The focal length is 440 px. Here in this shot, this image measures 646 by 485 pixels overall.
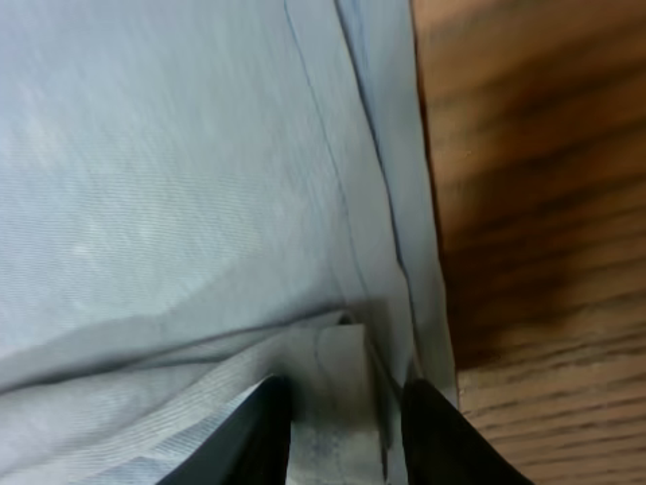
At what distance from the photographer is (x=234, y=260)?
0.338ft

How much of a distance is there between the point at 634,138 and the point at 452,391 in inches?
2.52

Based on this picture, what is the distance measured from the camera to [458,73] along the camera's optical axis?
0.078 meters

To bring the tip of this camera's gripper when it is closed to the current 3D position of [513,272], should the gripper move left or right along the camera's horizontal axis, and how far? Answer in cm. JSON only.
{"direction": "right", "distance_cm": 3.5}

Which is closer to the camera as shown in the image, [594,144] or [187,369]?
[594,144]

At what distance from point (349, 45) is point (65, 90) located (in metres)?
0.065

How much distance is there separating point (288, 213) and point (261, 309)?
0.025 meters

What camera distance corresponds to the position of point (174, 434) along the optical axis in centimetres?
11.8

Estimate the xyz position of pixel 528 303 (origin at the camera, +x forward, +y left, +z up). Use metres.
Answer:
(0.089, -0.043, -0.013)

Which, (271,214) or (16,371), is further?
(16,371)

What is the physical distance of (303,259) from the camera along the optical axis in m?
0.099

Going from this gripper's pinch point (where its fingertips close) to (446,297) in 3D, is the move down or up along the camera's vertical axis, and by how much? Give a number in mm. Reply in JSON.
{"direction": "up", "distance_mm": 23}

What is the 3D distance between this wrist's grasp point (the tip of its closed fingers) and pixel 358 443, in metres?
0.017

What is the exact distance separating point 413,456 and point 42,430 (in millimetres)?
114

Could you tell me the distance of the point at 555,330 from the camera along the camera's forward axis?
0.089 m

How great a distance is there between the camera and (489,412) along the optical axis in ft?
0.331

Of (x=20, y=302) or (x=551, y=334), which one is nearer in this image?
(x=551, y=334)

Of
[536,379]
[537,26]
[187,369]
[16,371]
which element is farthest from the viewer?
[16,371]

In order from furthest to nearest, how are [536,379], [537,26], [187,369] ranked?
1. [187,369]
2. [536,379]
3. [537,26]

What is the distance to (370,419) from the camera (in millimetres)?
101

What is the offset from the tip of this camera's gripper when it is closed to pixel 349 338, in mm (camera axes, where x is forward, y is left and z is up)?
(2, -1, 13)

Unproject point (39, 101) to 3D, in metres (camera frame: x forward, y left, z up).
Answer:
(0.102, 0.065, 0.032)

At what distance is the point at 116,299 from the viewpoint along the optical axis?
11.6cm

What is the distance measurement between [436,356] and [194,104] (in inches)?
3.00

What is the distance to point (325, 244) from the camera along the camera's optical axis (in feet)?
0.317

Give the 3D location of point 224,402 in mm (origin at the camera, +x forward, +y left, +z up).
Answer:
(110, 25, -40)

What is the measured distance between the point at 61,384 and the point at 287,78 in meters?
0.112
